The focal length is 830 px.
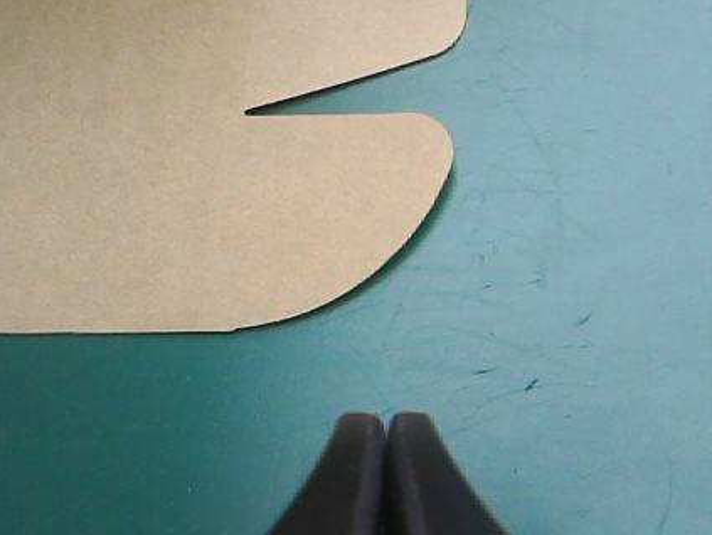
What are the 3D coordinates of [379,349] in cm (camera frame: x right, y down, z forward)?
(0.9, 3.2, 32.9)

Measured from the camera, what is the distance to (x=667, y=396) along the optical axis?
30.6 centimetres

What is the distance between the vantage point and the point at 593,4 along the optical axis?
1.180 feet

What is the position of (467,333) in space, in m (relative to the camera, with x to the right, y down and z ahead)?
(0.044, 0.026, 0.325)

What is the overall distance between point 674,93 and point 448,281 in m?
0.122

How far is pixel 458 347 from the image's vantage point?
1.062 ft

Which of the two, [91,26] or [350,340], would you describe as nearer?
[350,340]

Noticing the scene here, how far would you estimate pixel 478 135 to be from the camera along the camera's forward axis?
35.1 cm

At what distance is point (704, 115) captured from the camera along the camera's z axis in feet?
1.105

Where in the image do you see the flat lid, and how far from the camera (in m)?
[91,110], 0.385 m

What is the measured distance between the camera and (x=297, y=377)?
1.085 feet

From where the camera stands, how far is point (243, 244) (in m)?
0.351

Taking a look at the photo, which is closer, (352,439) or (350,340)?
(352,439)

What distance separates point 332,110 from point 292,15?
5.3 centimetres

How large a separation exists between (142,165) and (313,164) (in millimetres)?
78

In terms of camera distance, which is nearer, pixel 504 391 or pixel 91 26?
pixel 504 391

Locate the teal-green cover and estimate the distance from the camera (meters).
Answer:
[645, 226], 0.327 meters

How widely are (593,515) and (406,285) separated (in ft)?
0.361

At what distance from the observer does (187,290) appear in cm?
34.8
